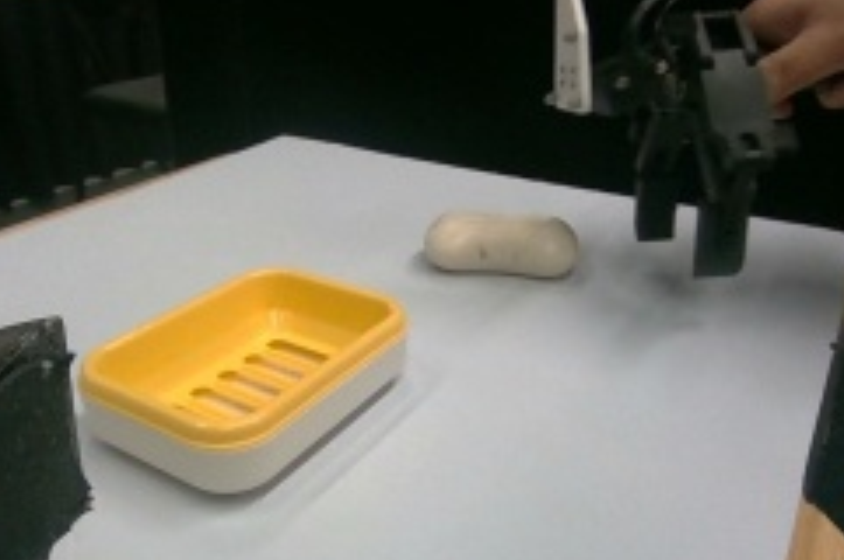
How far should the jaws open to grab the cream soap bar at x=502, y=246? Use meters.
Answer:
About 0.036 meters.
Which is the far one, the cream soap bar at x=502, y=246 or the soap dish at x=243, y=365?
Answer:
The cream soap bar.
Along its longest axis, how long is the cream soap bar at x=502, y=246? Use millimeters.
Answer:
About 93 millimeters.
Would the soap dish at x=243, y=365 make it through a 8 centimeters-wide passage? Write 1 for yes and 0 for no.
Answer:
0
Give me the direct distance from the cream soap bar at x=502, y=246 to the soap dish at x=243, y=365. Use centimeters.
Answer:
About 18.6 centimeters.
